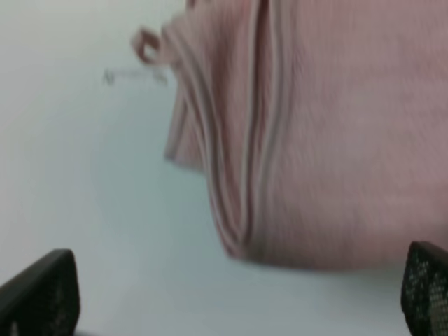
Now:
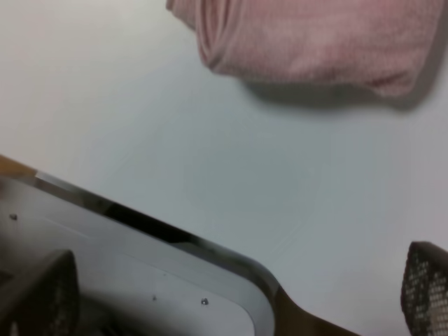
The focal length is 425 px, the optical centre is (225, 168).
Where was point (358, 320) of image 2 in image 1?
out of view
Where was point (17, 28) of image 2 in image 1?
out of view
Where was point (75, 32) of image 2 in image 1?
[43, 173]
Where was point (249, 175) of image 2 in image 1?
[283, 319]
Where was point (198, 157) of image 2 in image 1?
[218, 302]
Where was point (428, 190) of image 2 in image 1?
out of view
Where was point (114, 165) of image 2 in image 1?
[118, 315]
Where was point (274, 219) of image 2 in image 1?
out of view
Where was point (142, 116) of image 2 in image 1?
[143, 262]
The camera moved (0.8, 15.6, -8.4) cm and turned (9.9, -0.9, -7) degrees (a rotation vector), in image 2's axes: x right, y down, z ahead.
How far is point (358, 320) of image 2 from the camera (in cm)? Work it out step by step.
In image 1: out of view, so can't triangulate
Estimated depth ≈ 36.3 cm
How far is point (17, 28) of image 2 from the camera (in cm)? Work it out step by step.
In image 1: out of view, so can't triangulate
Estimated depth ≈ 38.0 cm
